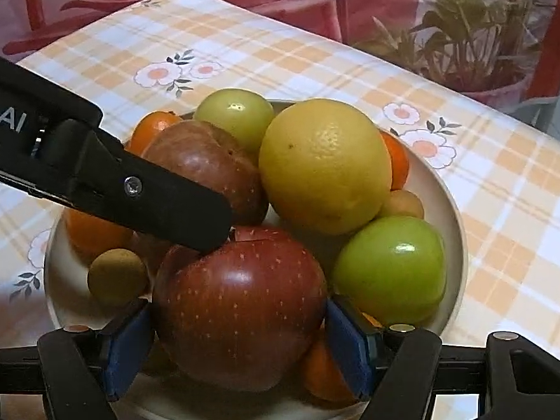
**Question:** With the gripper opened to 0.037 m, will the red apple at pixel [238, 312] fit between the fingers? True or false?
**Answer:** false

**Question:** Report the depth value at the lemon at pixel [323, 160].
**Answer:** Somewhere near 0.181 m.

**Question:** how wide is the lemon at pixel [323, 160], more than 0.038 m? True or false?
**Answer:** true

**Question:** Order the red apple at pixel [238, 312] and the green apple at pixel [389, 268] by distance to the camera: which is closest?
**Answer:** The red apple, it seems.

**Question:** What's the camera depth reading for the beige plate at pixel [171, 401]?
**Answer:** Roughly 0.168 m from the viewpoint.

